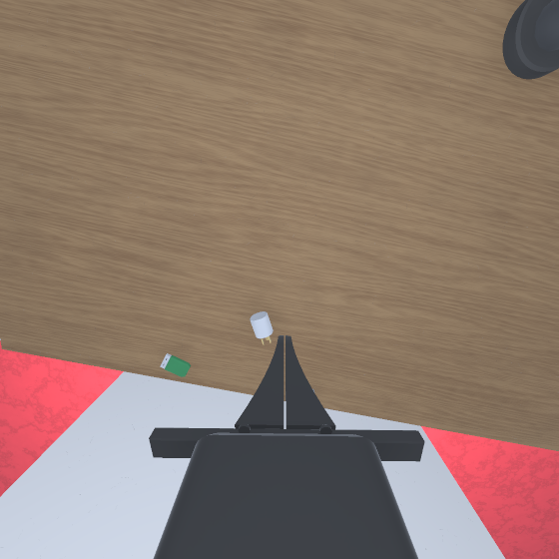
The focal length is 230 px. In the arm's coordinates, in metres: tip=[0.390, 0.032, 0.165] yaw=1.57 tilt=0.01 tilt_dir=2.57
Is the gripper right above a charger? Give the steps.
Charger: pixel (262, 325)
Spot straight below the gripper: (283, 272)
Offset right in the image ≈ -0.037 m
Offset up in the image ≈ -0.081 m
Image right, in the arm's axes = (cos(yaw), sin(yaw)) = (cos(1.57), sin(1.57)) = (0.001, 1.000)
Image up, in the arm's axes = (-sin(yaw), cos(yaw)) = (-1.000, 0.001)
Move = offset right × image right + offset up × image up = -0.037 × (0.001, 1.000) + (-0.081) × (-1.000, 0.001) = (0.081, -0.037) m
Target = tip + move = (0.390, 0.032) + (0.081, -0.037) = (0.471, -0.005) m
Distance to move = √(0.081² + (-0.037)²) = 0.089 m
Lined up (within 0.02 m)? 0.089 ≥ 0.02, so no
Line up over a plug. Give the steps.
Plug: pixel (175, 365)
Spot straight below the gripper: (283, 272)
Offset right in the image ≈ -0.201 m
Offset up in the image ≈ -0.173 m
Image right, in the arm's axes = (cos(yaw), sin(yaw)) = (cos(1.57), sin(1.57)) = (0.001, 1.000)
Image up, in the arm's axes = (-sin(yaw), cos(yaw)) = (-1.000, 0.001)
Move = offset right × image right + offset up × image up = -0.201 × (0.001, 1.000) + (-0.173) × (-1.000, 0.001) = (0.173, -0.201) m
Target = tip + move = (0.390, 0.032) + (0.173, -0.201) = (0.563, -0.169) m
Distance to move = √(0.173² + (-0.201)²) = 0.265 m
Lined up before the move (within 0.02 m)? 0.265 ≥ 0.02, so no
